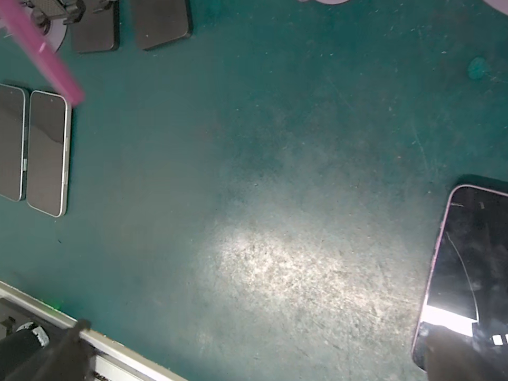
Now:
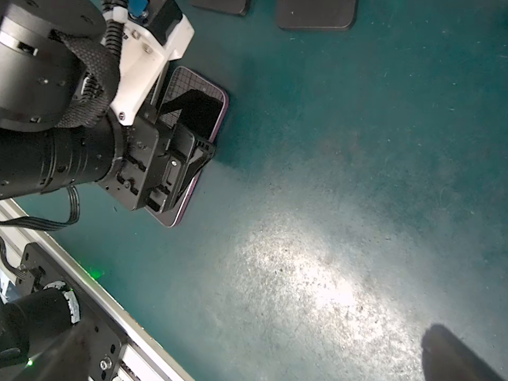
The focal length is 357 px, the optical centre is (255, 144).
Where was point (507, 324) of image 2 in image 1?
[346, 217]
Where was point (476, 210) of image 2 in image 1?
[304, 140]
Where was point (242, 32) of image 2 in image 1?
[118, 62]
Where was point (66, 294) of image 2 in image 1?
[34, 330]
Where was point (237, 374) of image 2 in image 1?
[183, 341]
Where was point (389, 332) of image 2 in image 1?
[276, 257]
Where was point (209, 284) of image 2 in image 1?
[145, 274]
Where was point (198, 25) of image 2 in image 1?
[87, 67]
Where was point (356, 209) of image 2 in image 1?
[230, 170]
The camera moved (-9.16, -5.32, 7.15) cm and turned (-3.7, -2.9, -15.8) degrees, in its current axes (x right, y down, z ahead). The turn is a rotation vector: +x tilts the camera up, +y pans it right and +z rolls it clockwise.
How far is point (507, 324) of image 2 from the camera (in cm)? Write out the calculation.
Match in image 1: (346, 217)
Lens distortion: small, but non-square pixels can throw off triangulation
Estimated depth ≈ 24.0 cm
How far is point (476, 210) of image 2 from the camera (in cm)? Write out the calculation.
Match in image 1: (304, 140)
Lens distortion: small
Without the rotation = (304, 140) rotated by (3.7, 2.9, 15.8) degrees = (325, 133)
Disparity in x = 325 − 476 = -151 px
Pixels from centre = 325 − 255 = 70 px
Depth = (focal length × move right − pixels from centre × move ahead) / disparity = (357 × (-9.16) − 70 × 7.15) / (-151) = (-3270.12 − 500.5) / (-151) = -3770.62 / (-151) = 25.0 cm
